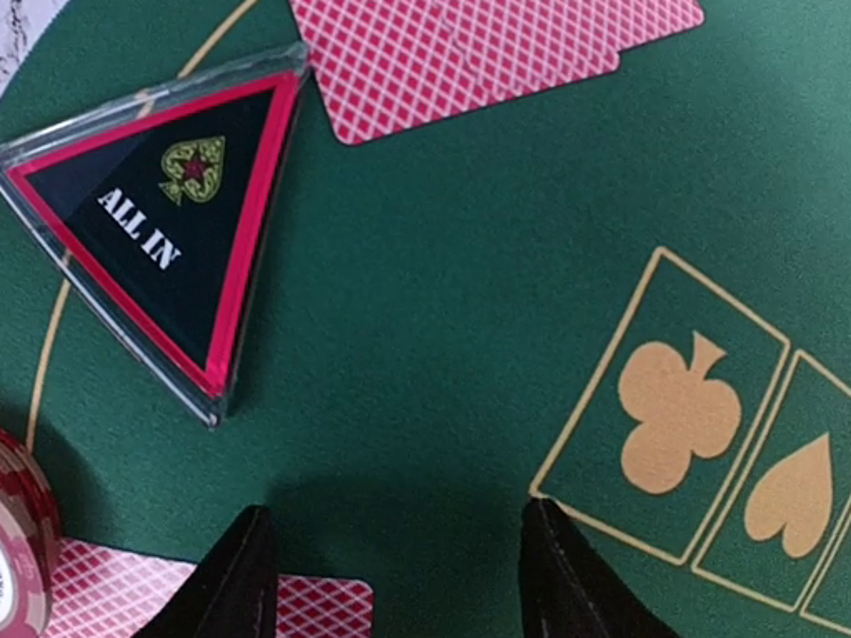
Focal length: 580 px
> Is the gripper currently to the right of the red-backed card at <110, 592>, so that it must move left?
yes
